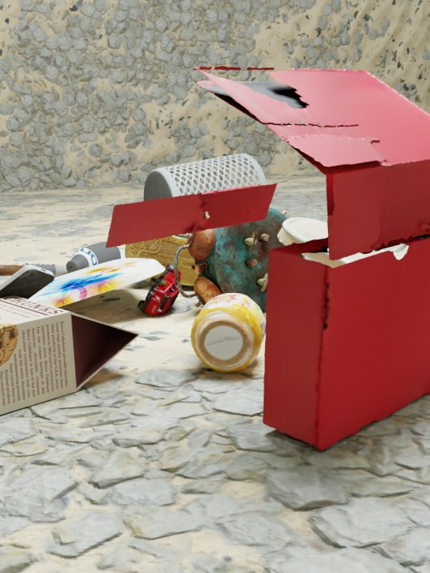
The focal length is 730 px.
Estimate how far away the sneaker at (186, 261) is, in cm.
99.2
